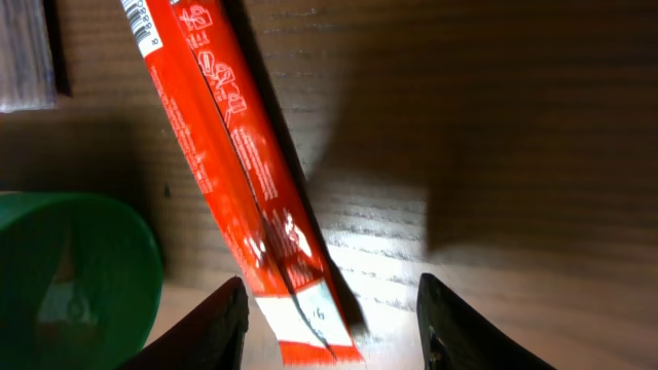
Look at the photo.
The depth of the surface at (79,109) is 11.7 cm.
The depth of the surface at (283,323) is 11.7 cm.
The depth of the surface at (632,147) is 8.4 cm.
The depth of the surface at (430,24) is 8.5 cm.
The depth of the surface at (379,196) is 10.3 cm.
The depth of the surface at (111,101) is 11.3 cm.
